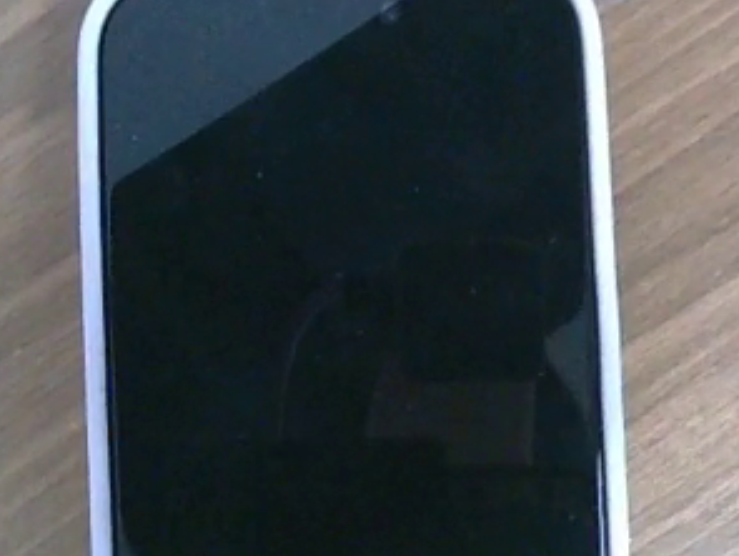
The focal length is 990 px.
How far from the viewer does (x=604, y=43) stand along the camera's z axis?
151mm

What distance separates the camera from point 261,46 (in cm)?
14.5

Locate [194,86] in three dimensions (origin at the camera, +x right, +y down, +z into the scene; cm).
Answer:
(-2.5, -2.8, 14.5)

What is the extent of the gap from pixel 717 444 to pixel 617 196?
1.64 inches

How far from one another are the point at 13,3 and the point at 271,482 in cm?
8.4

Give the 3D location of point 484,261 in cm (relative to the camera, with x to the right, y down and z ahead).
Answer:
(1.7, -0.2, 14.4)

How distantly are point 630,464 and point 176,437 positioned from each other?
2.68 inches

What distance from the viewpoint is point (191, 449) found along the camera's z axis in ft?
0.475

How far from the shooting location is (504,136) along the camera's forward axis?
14.4 cm

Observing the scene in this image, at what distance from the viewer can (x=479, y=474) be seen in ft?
0.471

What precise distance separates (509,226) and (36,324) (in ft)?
0.242

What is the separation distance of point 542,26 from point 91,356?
0.081 meters

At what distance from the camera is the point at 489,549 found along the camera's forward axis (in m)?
0.143

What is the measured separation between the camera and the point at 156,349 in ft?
0.476

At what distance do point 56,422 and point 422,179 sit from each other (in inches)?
2.64

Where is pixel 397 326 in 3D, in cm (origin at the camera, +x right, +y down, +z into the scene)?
(0.4, 0.7, 14.4)

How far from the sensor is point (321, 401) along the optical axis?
0.144 meters

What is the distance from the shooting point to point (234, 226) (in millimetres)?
145
